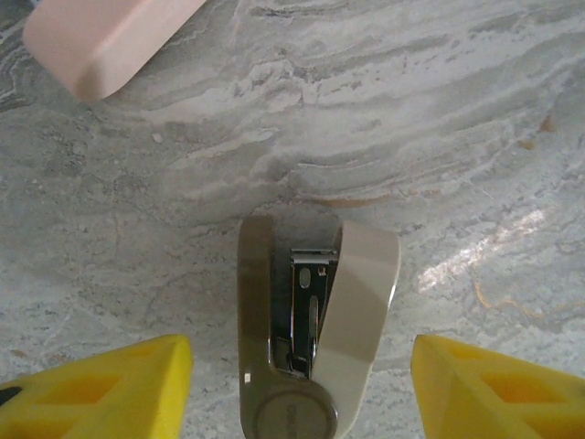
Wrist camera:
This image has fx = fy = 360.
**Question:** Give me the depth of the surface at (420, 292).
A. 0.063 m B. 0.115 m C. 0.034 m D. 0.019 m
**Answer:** B

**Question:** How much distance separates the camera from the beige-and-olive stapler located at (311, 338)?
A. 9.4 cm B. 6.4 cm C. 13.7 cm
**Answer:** A

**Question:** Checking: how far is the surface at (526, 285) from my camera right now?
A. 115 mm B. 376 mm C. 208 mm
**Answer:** A

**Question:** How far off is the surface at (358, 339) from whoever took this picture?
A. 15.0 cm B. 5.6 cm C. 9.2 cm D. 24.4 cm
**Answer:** C

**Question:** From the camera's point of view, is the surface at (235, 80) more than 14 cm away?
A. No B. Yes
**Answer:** A

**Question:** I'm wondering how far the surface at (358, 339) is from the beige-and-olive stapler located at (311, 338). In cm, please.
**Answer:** 1.2 cm

